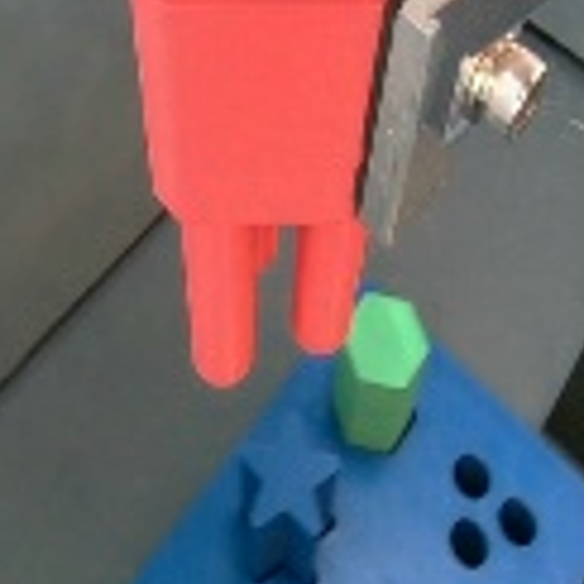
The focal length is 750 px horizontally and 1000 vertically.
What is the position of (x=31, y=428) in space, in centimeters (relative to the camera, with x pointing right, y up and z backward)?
(-15.5, -6.1, -43.8)

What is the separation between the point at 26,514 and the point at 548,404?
0.308 meters

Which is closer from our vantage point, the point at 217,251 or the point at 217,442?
the point at 217,251

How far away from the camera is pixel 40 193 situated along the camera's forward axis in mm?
449

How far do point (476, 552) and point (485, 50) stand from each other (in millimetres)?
308

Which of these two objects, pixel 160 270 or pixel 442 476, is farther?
pixel 160 270

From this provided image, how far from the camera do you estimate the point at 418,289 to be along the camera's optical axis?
19.43 inches

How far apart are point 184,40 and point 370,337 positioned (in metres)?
0.257

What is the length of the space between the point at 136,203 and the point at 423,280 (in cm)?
19.2

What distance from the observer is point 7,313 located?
44.2 cm

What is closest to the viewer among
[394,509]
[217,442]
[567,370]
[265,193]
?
[265,193]

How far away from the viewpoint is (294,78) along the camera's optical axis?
117 millimetres

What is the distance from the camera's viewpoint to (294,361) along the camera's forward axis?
0.467m

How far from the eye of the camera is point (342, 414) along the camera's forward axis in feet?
1.267

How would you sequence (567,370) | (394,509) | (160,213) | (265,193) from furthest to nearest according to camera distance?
1. (160,213)
2. (567,370)
3. (394,509)
4. (265,193)

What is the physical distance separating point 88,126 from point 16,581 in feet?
0.680

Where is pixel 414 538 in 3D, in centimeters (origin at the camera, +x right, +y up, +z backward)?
(5.8, -8.9, -37.2)

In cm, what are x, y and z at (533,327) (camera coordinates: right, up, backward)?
(15.1, -1.6, -48.5)

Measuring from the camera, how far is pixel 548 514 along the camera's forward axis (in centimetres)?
38.0

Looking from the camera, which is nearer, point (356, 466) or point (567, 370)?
point (356, 466)

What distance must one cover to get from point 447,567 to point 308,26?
0.964 feet

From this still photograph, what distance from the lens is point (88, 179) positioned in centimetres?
46.8

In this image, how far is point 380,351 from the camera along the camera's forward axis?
0.356 meters
